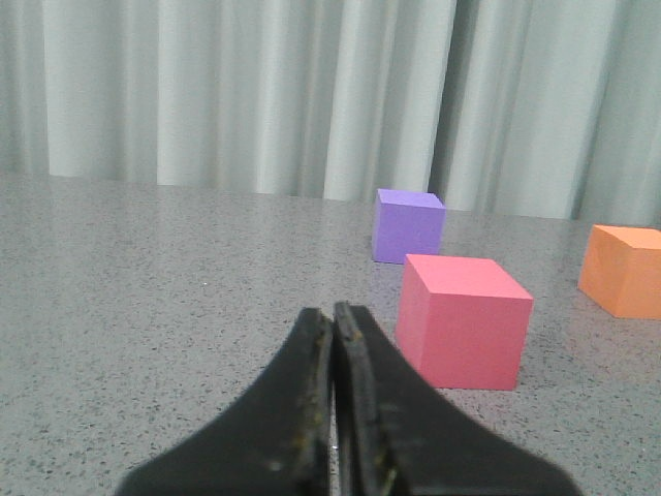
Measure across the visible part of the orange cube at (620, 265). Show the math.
Real size: about 8.0 cm
Endpoints: (618, 316), (623, 226)
Size in the image = sqrt((623 - 618)^2 + (316 - 226)^2) = 90 px
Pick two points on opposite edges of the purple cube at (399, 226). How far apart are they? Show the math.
Real size: about 6.5 cm
Endpoints: (374, 224), (442, 231)
Size in the image = sqrt((442 - 374)^2 + (231 - 224)^2) = 68 px
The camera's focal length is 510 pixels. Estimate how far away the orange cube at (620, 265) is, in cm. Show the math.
Distance from the camera = focal length * real size / size in the image = 510 * 8.0 / 90 = 45.3 cm
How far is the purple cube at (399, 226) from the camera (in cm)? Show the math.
Distance from the camera = focal length * real size / size in the image = 510 * 6.5 / 68 = 48.8 cm
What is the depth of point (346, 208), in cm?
67.4
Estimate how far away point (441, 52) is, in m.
0.665
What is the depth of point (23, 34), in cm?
65.7
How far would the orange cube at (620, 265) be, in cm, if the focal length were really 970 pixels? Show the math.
Distance from the camera = focal length * real size / size in the image = 970 * 8.0 / 90 = 86.2 cm
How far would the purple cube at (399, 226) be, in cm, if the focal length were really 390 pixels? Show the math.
Distance from the camera = focal length * real size / size in the image = 390 * 6.5 / 68 = 37.3 cm
